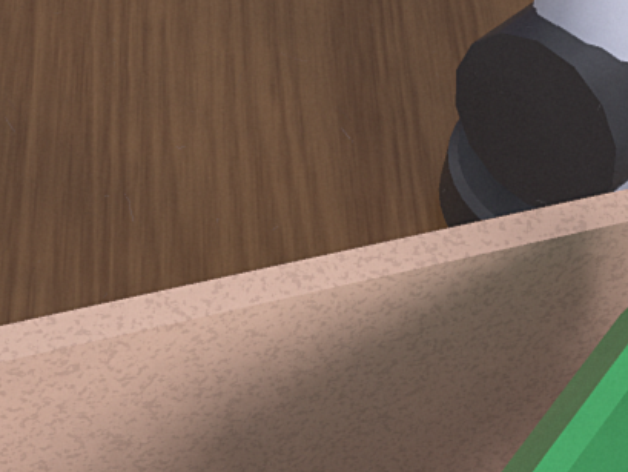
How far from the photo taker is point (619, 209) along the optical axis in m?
0.52

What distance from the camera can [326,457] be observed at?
0.57 m

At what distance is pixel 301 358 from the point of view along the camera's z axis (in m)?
0.51

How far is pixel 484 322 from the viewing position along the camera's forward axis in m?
0.54

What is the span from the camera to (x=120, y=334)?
46.8 cm

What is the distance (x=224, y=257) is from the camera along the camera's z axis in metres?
0.78
